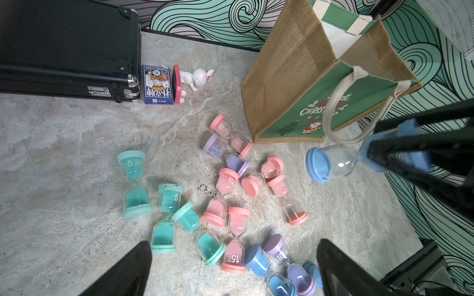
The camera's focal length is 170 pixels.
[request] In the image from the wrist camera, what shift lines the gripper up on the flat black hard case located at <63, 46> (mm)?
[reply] 297 millimeters left, 111 millimeters up.
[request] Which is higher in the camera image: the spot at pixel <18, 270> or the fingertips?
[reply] The fingertips.
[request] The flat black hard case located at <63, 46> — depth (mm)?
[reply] 290 millimeters.
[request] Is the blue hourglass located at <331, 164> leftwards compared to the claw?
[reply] No.
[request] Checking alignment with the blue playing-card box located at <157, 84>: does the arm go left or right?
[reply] Left.
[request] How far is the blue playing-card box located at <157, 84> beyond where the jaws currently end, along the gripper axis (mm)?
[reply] 336 millimeters.
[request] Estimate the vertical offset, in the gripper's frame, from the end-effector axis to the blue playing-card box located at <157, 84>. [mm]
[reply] 44 millimeters up.
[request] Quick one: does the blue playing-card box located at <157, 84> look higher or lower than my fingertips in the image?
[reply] Higher.
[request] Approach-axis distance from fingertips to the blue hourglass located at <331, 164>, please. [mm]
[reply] 112 millimeters.
